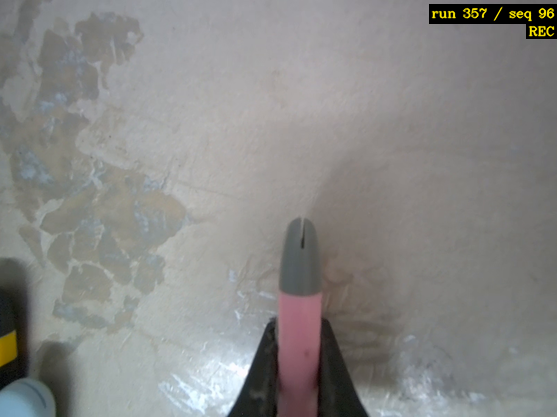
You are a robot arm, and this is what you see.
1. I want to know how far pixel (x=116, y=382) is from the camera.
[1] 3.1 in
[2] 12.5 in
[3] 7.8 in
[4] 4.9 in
4
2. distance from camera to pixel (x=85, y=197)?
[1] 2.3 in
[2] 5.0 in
2
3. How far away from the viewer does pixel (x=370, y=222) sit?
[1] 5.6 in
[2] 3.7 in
2
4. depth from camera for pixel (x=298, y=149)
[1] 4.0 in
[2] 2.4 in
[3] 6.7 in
1
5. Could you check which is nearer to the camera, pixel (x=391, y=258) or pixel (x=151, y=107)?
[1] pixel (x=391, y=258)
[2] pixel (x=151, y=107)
1
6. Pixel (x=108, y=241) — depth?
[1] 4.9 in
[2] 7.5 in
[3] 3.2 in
1
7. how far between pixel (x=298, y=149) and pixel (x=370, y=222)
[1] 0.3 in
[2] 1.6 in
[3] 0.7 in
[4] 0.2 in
2
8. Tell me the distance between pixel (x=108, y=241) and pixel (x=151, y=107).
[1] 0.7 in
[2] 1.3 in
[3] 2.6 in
3
